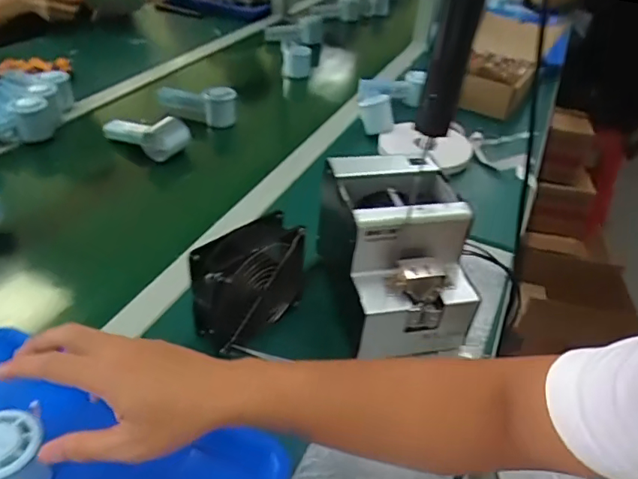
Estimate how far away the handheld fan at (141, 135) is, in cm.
87.7
